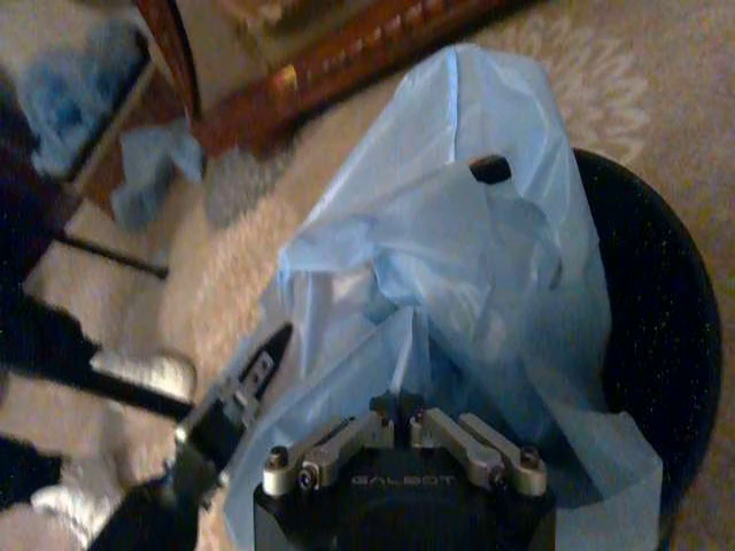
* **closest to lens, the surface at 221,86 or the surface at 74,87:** surface at 221,86
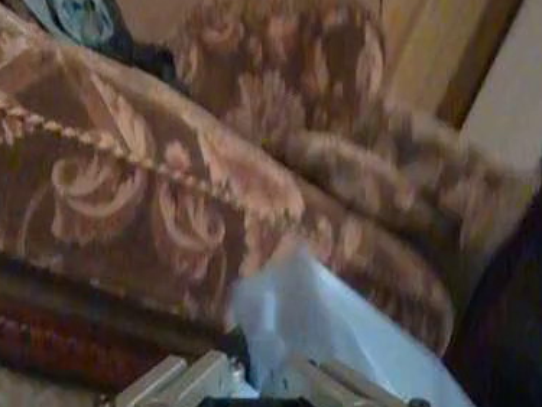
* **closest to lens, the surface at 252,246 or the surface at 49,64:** surface at 49,64
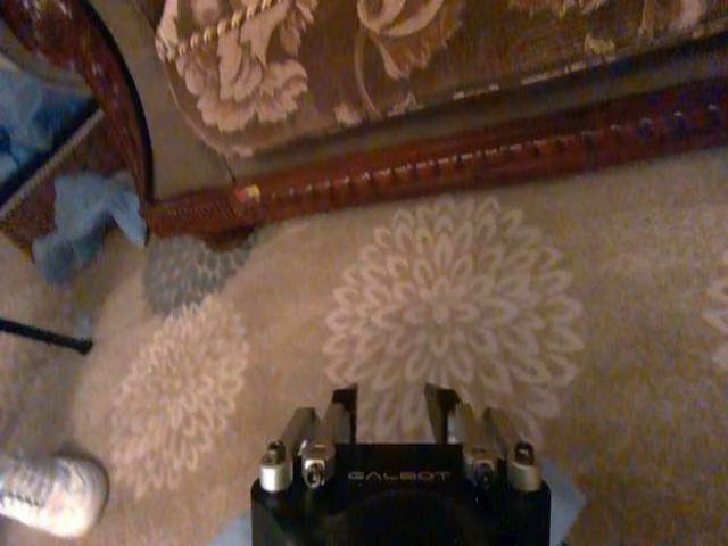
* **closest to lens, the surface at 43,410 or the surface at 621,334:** surface at 621,334
